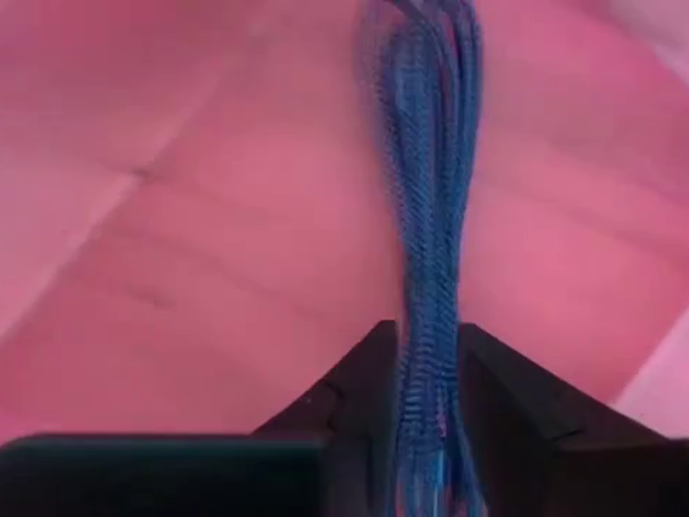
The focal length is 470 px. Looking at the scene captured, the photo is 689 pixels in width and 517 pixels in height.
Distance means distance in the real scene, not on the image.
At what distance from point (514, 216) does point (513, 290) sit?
24mm

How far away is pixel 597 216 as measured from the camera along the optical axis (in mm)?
147

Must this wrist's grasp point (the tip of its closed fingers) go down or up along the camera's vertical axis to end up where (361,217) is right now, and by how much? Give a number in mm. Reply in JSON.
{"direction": "up", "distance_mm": 32}

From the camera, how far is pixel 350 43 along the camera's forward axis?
144 millimetres

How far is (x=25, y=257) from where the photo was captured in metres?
0.14

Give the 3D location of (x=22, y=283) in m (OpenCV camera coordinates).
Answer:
(-0.094, 0.007, 0.145)

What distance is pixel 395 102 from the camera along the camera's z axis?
0.459 feet

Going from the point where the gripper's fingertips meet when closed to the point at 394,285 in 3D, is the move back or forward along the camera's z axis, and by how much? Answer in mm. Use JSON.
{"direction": "forward", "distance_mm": 40}

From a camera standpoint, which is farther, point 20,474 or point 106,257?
point 106,257

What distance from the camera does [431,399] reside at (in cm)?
13.0

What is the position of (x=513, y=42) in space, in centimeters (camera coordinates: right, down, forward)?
(5.4, -6.9, 14.4)

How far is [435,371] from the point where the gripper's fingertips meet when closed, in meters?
0.03

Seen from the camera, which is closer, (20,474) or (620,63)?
(20,474)

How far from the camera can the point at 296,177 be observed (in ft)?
0.48

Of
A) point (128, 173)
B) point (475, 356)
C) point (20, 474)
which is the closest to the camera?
point (20, 474)

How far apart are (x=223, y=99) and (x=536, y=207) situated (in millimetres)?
103

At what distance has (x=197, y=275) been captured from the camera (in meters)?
0.15

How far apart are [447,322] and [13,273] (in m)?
0.13

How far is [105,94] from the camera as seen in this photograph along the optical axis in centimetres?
14.3

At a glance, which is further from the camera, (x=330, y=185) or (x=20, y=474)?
(x=330, y=185)

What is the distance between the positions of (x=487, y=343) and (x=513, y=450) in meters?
0.02

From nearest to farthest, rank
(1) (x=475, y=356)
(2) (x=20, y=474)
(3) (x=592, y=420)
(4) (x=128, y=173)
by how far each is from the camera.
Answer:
(2) (x=20, y=474), (3) (x=592, y=420), (1) (x=475, y=356), (4) (x=128, y=173)

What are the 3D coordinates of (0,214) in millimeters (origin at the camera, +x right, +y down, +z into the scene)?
(-100, -13, 145)

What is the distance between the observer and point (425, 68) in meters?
0.14

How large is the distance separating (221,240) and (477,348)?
0.09 m

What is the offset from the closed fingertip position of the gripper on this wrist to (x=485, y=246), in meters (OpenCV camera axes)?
(0.025, -0.023, 0.039)

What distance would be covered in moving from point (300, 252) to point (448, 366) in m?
0.06
